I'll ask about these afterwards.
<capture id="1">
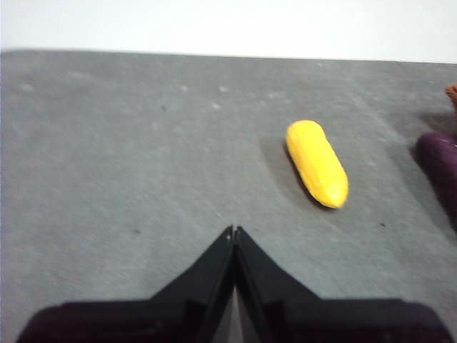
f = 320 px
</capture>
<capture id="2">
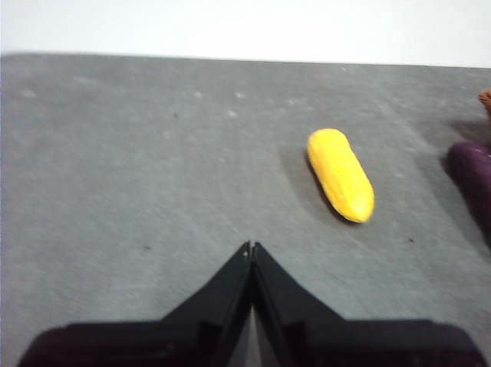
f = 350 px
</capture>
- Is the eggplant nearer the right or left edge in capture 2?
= right
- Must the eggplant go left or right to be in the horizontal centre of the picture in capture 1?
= left
